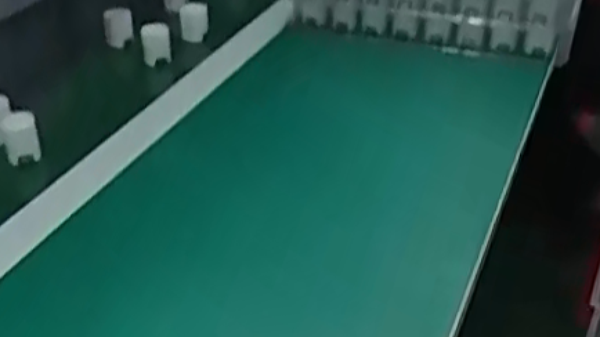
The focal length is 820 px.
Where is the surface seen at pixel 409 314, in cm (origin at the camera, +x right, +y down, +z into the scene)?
(16.9, 22.4, 126.4)

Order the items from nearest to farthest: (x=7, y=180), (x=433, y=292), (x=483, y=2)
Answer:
(x=7, y=180), (x=483, y=2), (x=433, y=292)

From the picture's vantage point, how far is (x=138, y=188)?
38.49 inches

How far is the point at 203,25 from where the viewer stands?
939mm

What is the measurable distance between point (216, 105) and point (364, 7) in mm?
199

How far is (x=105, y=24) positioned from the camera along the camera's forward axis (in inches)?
36.62

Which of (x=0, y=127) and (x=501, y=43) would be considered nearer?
(x=0, y=127)

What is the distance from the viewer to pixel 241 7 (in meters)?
1.13

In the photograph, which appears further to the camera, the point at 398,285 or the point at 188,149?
the point at 398,285

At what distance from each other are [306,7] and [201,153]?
210mm

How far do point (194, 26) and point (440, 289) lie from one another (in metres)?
0.56

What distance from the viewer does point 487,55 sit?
940 millimetres

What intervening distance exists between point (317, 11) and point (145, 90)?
0.717 ft

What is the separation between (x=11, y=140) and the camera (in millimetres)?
707

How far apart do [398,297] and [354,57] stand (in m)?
0.44

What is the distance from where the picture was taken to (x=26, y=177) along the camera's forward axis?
702 millimetres

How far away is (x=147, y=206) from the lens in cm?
99.9

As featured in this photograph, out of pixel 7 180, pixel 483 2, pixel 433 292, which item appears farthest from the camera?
pixel 433 292

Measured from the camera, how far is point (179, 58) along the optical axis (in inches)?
36.03

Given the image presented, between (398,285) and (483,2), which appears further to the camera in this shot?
(398,285)

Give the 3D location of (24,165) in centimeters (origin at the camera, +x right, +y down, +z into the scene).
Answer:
(-24.0, -0.3, 70.8)

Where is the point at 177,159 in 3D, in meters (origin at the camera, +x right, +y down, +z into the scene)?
(-0.143, -0.010, 0.958)
